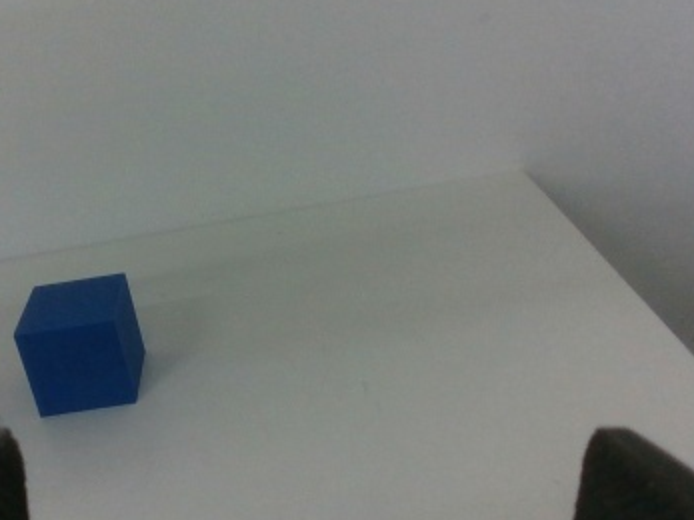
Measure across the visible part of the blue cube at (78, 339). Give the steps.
True span: about 6.6 cm
Edge pixels: (70, 283), (90, 409)
Span in pixels = sqrt((90 - 70)^2 + (409 - 283)^2) = 128 px
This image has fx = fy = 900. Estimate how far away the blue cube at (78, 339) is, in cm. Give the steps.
Depth = focal length * true span / span in pixels = 900 * 6.6 / 128 = 46.4 cm
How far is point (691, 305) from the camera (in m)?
0.729
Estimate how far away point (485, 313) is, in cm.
50.3
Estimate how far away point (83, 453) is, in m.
0.435
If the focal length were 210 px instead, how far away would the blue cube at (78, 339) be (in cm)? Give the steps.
Depth = focal length * true span / span in pixels = 210 * 6.6 / 128 = 10.8 cm
